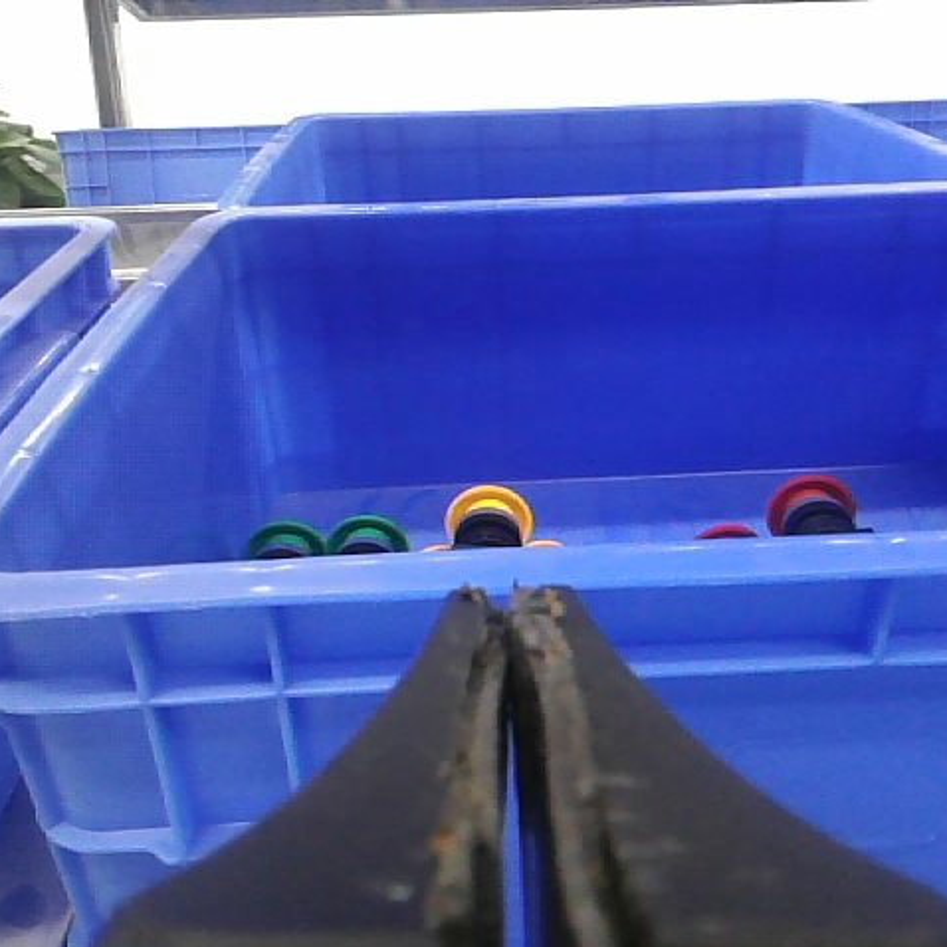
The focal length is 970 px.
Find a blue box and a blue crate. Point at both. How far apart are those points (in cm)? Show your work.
Blue box: pixel (113, 167), depth: about 134.7 cm
Blue crate: pixel (417, 157), depth: about 76.8 cm
Gap in the image plane: about 48.9 cm
Depth gap = 134.7 - 76.8 = 57.9 cm
Straight-line distance = sqrt(gap in the image plane^2 + depth gap^2) = sqrt(48.9^2 + 57.9^2) = 75.8 cm
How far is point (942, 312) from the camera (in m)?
0.515
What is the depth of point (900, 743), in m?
0.235
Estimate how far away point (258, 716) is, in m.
0.218
